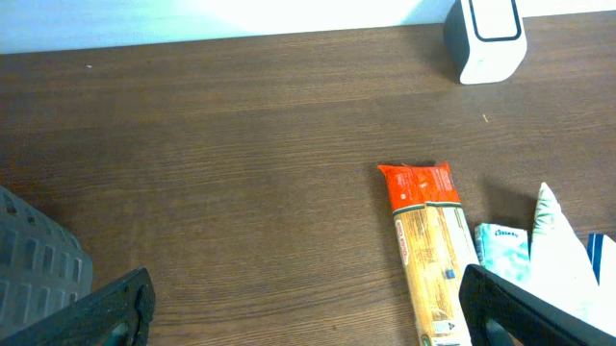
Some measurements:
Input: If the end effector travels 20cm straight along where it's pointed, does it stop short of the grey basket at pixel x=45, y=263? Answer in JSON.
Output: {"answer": false}
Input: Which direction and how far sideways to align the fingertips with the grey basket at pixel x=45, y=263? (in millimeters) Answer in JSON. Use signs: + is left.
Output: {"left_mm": 210}
